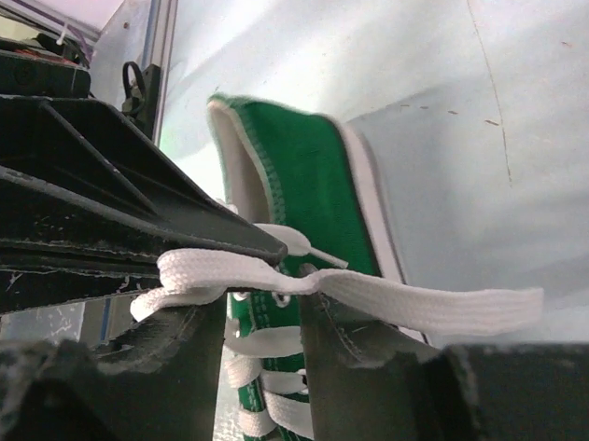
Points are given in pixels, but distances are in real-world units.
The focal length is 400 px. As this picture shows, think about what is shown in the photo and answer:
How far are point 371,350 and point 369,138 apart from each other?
6.52 inches

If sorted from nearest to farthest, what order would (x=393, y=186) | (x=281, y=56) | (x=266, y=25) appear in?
(x=393, y=186)
(x=281, y=56)
(x=266, y=25)

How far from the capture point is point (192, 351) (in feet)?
0.244

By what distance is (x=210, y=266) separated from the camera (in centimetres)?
10.0

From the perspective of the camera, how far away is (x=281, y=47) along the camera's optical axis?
29.7cm

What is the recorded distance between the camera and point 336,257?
175mm

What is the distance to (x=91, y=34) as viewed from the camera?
0.675 metres

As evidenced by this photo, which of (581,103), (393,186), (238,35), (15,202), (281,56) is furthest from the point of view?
(238,35)

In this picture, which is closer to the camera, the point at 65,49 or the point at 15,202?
the point at 15,202

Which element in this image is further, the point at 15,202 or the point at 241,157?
the point at 241,157

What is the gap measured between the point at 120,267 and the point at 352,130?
158 mm

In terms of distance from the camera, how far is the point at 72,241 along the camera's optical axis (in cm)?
8.7

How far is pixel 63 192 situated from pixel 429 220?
0.152 metres

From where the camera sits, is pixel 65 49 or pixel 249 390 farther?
pixel 65 49

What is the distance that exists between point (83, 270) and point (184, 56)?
1.241 feet

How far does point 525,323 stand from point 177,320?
123mm

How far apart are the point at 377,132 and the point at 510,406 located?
0.650ft

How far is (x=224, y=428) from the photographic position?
243mm

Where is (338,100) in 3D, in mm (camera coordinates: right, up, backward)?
(26, 72, -244)

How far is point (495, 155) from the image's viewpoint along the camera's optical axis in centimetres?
17.4

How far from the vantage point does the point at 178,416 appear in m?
0.062

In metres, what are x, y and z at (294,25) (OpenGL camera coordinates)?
(-0.001, 0.142, -0.292)

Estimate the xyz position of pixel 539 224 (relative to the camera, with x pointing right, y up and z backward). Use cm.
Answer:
(9.2, -0.1, -15.8)
